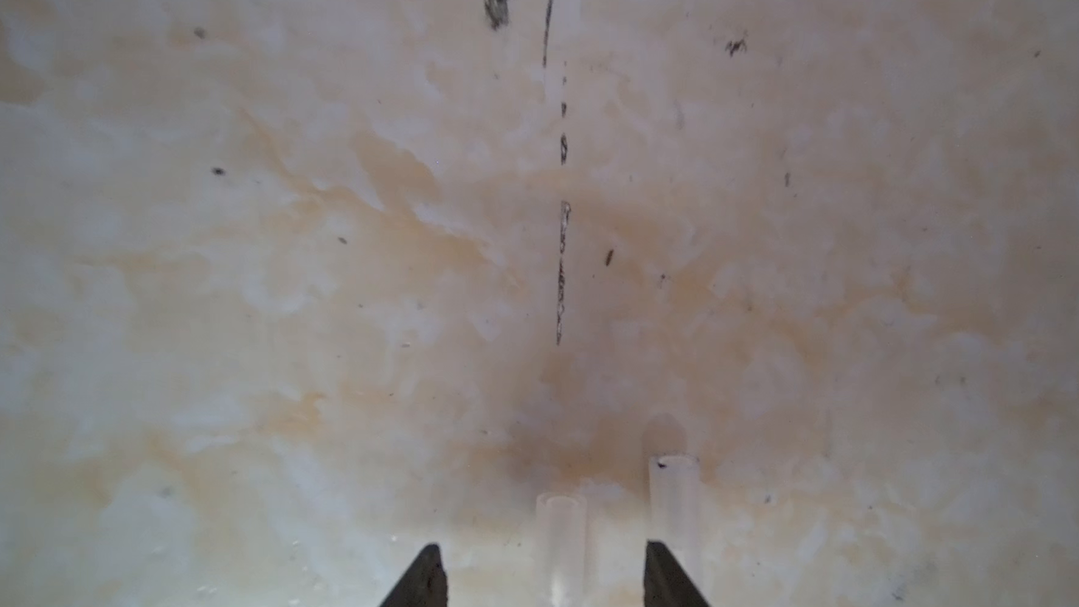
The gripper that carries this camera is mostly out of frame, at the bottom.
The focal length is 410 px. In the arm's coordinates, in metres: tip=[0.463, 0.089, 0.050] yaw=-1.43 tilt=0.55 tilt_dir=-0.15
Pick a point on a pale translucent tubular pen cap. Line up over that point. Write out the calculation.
Pale translucent tubular pen cap: at (559, 543)
Spot straight below the gripper: (527, 520)
Error right in the picture ≈ 0.010 m
Error up in the picture ≈ -0.007 m
Picture right, in the arm's axes = (cos(yaw), sin(yaw)) = (cos(-1.43), sin(-1.43)) = (0.140, -0.990)
Picture up, in the arm's axes = (-sin(yaw), cos(yaw)) = (0.990, 0.140)
Move = error right × picture right + error up × picture up = 0.010 × (0.140, -0.990) + (-0.007) × (0.990, 0.140) = (-0.006, -0.011) m
New position = tip + move = (0.463, 0.089) + (-0.006, -0.011) = (0.457, 0.078) m
Length of the move = √((-0.006)² + (-0.011)²) = 0.013 m
Lined up to begin with (within 0.02 m)? 0.013 < 0.02, so yes
